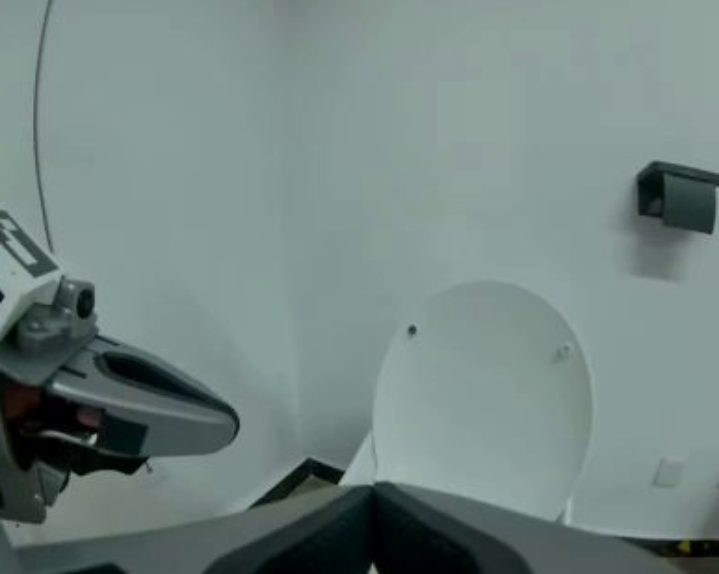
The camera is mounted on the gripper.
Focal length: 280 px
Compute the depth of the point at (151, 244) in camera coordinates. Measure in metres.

about 0.594 m

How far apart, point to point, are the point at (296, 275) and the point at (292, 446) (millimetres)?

about 667 mm

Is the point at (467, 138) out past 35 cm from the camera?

yes

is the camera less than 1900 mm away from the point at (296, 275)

yes

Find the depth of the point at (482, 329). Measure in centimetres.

about 42.1 cm

